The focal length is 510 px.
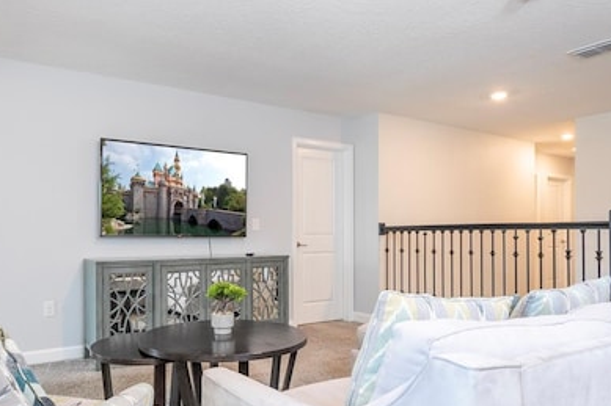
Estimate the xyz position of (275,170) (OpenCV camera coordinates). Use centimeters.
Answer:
(-32, -32, 512)

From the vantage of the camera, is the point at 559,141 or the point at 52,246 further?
the point at 559,141

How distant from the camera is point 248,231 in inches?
192

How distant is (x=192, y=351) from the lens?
2.10 metres

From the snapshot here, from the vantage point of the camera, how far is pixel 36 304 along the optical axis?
3.54 metres

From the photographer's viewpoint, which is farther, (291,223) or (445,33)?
(291,223)

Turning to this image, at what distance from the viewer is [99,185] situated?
3894 mm

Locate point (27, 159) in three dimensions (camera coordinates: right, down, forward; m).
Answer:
(-2.08, -0.33, 3.56)

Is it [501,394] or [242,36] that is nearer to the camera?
[501,394]

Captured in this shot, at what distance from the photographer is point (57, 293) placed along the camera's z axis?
365 centimetres

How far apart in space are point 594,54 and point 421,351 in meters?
3.58

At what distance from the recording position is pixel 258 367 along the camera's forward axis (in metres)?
3.48

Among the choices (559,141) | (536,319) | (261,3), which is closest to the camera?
(536,319)

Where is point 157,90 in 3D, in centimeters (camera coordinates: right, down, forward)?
(-128, -97, 429)

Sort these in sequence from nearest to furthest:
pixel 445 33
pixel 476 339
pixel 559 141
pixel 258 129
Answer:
pixel 476 339
pixel 445 33
pixel 258 129
pixel 559 141

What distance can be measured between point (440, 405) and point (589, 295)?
1.09 meters

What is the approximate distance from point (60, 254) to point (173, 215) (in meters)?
0.99

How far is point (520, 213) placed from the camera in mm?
7135

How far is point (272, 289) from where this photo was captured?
4600mm

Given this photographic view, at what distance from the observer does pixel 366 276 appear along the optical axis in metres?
5.55

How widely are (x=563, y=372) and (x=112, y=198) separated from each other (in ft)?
11.7

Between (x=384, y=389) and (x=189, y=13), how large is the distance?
8.15ft

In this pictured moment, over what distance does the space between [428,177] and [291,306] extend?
214 cm
